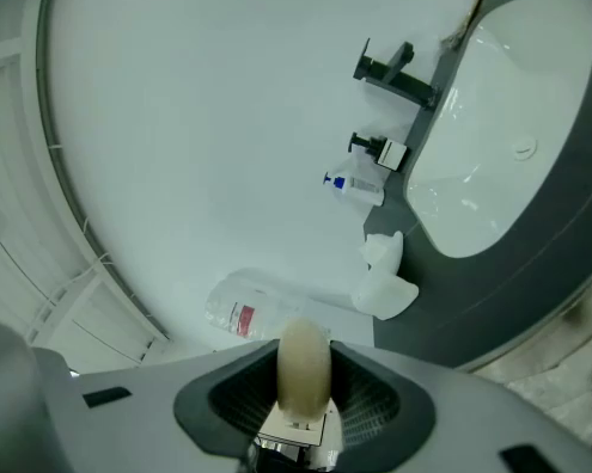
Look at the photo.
Query: Of point 158,350 and point 230,226, which lies nearer to the camera?
Result: point 230,226
Query: Which is nearer to the camera, would you say: point 233,151 or point 441,186?
Result: point 441,186
Query: Depth to point 276,320, please. Report lengths in cm.
Result: 82.1 centimeters
Query: Which sits closer to the camera, point 256,370 or point 212,134, in this frame?
Result: point 256,370
Query: How distant is point 276,320 from point 230,226 (cm)?
Result: 49.6 centimeters
